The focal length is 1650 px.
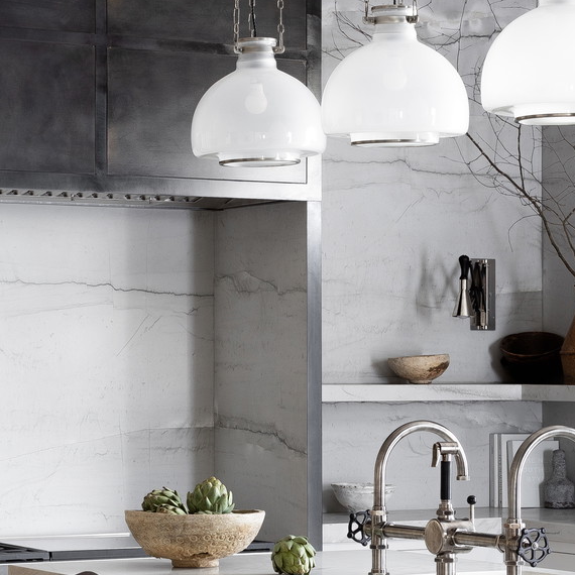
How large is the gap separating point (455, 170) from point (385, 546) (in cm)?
265

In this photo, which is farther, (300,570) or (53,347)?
(53,347)

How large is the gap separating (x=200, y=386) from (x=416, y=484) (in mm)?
975

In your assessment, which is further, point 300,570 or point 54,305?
point 54,305

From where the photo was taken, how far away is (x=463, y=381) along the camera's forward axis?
612 cm

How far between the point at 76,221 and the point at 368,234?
3.70 feet

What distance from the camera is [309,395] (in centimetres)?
510

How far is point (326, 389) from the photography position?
5556 mm

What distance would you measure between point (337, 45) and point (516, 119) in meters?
2.97

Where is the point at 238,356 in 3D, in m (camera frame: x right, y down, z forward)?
(-0.16, 0.23, 5.45)

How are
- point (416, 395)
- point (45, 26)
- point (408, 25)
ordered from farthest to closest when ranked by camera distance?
1. point (416, 395)
2. point (45, 26)
3. point (408, 25)

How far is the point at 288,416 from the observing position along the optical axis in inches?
204

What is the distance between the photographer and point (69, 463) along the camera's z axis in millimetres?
5355

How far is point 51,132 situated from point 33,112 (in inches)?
3.0

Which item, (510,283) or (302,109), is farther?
(510,283)

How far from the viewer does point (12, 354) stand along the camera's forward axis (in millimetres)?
5291

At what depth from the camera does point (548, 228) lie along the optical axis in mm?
6139

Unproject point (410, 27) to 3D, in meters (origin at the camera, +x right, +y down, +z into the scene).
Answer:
(0.25, -0.52, 3.34)

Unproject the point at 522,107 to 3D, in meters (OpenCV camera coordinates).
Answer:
(0.41, -0.32, 2.91)

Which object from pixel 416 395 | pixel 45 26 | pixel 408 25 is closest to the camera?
pixel 408 25

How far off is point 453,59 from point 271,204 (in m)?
1.19

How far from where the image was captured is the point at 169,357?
554 cm

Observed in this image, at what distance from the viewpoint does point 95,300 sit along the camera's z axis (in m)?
5.43
